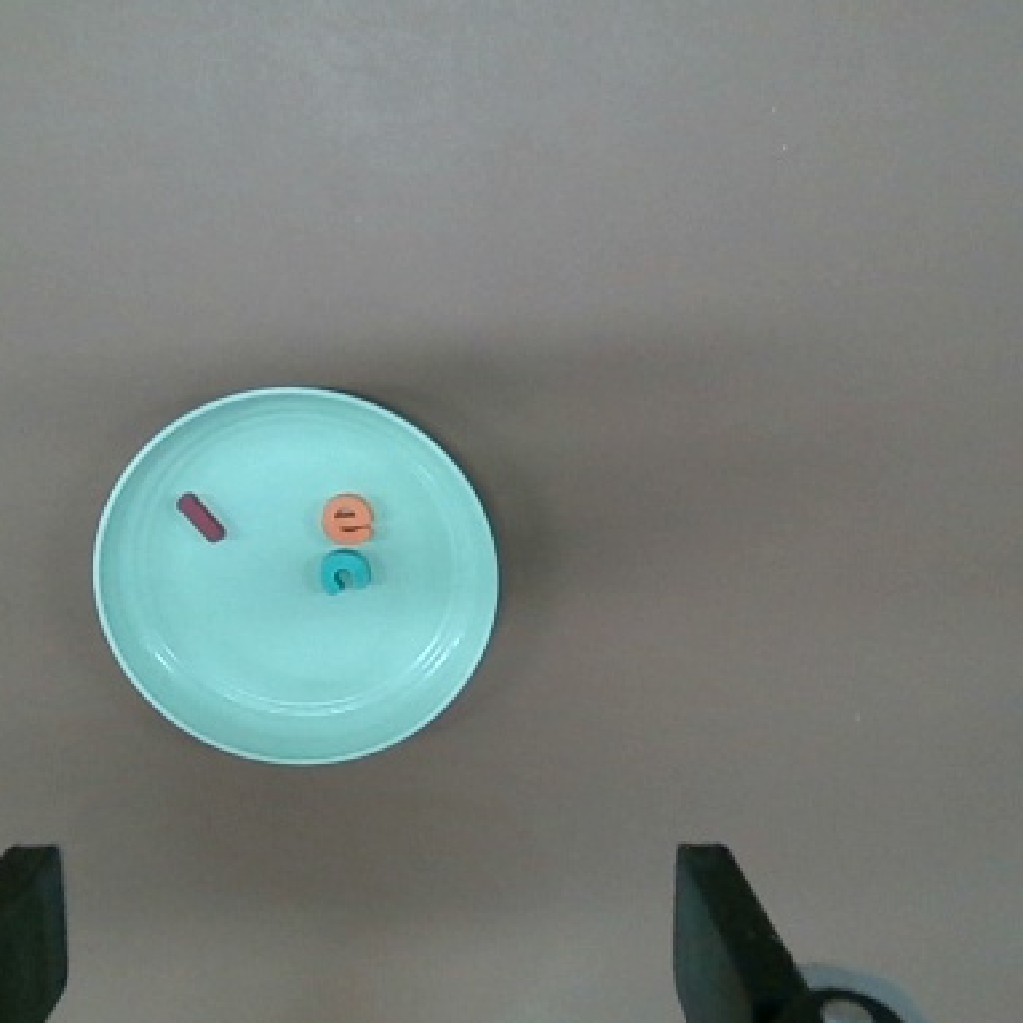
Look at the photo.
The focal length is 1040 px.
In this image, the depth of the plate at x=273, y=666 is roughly 53.8 cm.
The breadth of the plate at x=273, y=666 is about 19.7 cm.
